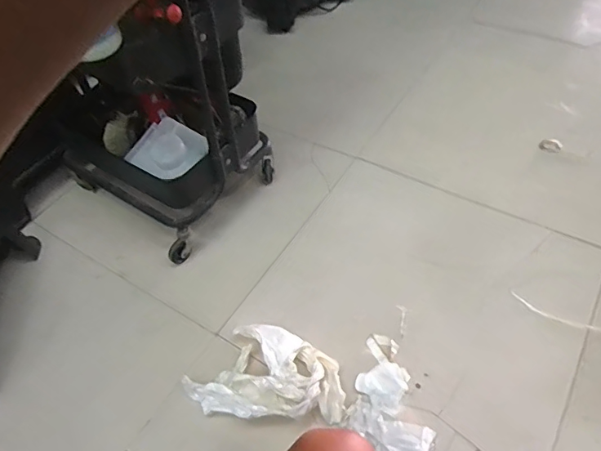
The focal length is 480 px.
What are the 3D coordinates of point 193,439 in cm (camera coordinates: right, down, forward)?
(-18.9, 37.9, 84.2)

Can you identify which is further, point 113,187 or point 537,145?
point 537,145

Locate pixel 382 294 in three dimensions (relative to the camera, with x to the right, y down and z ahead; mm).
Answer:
(174, 148, 1045)

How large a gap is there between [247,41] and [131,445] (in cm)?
134.5

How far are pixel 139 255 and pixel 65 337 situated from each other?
0.813 feet

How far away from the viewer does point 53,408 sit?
2.925 ft

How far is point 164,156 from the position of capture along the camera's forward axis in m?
1.034

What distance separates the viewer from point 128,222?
115.6 cm

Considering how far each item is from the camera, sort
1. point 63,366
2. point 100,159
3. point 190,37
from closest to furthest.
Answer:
1. point 190,37
2. point 63,366
3. point 100,159

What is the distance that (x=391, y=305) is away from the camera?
1.026m

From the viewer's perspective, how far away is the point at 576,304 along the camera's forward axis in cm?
100.9

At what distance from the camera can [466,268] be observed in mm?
1089

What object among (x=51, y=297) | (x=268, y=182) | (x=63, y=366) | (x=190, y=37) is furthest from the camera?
(x=268, y=182)

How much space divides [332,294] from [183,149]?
453 mm

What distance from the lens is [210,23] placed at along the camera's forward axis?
83.0 centimetres

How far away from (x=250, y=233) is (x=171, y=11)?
1.887 ft

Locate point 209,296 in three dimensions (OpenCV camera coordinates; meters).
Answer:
(-0.215, 0.168, 1.126)

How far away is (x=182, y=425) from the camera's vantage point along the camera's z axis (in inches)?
33.66

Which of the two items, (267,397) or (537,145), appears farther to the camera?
(537,145)

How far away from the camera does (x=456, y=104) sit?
1.419m

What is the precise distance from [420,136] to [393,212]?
35.5 cm

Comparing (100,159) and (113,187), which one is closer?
(113,187)

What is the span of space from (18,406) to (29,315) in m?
0.206
